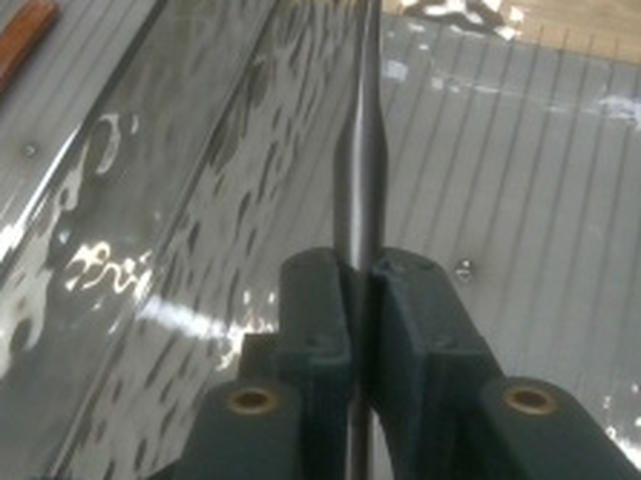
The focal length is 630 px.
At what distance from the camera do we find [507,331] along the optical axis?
21.8cm

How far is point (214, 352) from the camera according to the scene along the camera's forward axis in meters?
0.224

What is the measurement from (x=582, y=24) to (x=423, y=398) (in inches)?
9.32

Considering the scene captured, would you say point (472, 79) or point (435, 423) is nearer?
point (435, 423)

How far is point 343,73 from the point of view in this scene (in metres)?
0.263

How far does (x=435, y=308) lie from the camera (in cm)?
8.3

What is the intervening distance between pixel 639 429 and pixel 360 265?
0.500 feet

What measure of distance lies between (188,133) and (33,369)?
99 mm

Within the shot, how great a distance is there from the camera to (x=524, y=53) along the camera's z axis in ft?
0.866

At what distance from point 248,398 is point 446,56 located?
0.225 metres

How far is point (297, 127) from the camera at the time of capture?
0.800ft

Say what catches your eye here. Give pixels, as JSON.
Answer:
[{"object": "slim metal utensil", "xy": [360, 127]}]

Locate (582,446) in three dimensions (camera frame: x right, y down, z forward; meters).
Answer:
(0.026, 0.020, 0.062)

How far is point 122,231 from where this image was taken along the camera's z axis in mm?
209

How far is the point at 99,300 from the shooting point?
8.18 inches

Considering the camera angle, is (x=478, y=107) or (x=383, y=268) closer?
(x=383, y=268)

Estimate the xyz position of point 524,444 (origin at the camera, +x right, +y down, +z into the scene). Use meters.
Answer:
(0.020, 0.020, 0.062)

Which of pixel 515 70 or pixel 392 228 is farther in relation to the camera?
pixel 515 70
